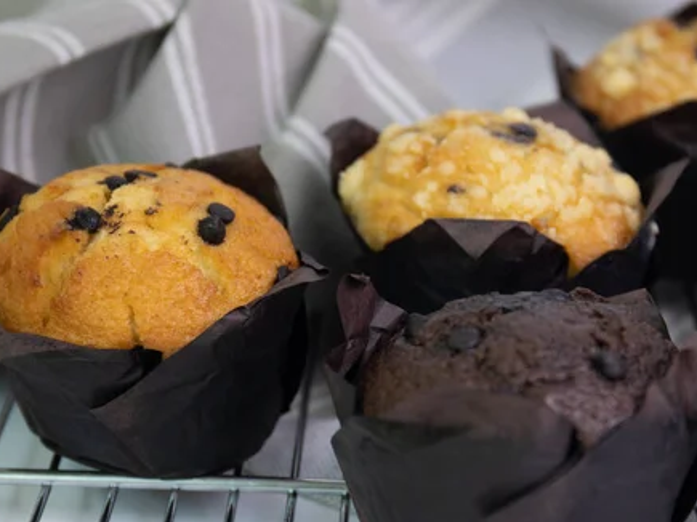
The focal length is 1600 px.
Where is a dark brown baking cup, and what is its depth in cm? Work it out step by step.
Pixel: (516, 490)
Opposite edges: (340, 461), (686, 516)
Span in the image = √((686 - 340)² + (516 - 461)²) = 350 px
Actual span ≈ 7.2 cm
Distance from the camera = focal length × actual span / span in the image = 1600 × 7.2 / 350 = 32.9 cm
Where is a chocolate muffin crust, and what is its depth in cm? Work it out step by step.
Pixel: (524, 357)
Opposite edges: (367, 364), (675, 351)
Span in the image = √((675 - 367)² + (364 - 351)²) = 308 px
Actual span ≈ 6.5 cm
Distance from the camera = focal length × actual span / span in the image = 1600 × 6.5 / 308 = 33.8 cm
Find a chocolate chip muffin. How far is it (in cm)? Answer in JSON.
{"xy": [130, 258], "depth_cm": 37.4}
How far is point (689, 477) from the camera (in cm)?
34.1
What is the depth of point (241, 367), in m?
0.380
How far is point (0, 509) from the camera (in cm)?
39.0
